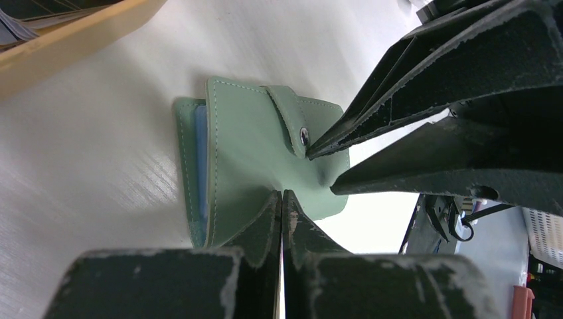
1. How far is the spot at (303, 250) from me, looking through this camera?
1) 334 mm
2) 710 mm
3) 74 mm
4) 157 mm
3
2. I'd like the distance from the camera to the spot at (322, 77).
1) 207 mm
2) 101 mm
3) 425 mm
1
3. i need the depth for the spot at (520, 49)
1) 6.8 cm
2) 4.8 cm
1
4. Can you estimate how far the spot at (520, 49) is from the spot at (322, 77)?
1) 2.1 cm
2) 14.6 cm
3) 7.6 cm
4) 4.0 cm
2
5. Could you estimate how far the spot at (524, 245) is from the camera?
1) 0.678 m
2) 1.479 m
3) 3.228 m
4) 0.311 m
1
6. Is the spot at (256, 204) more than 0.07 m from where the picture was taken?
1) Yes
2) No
1
